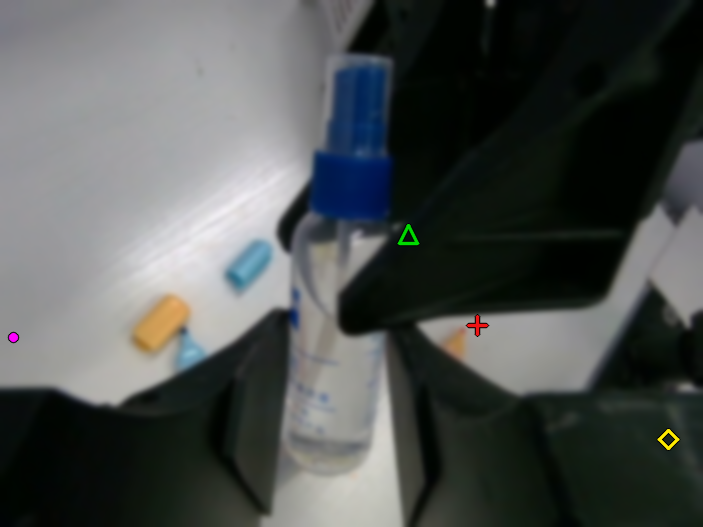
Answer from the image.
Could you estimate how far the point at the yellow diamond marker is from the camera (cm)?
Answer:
3.2 centimeters
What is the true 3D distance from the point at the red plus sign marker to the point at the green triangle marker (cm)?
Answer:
36.8 centimeters
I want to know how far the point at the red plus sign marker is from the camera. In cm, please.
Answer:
44.8 centimeters
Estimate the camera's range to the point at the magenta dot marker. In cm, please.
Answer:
28.9 centimeters
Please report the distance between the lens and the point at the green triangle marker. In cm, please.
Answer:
10.5 centimeters
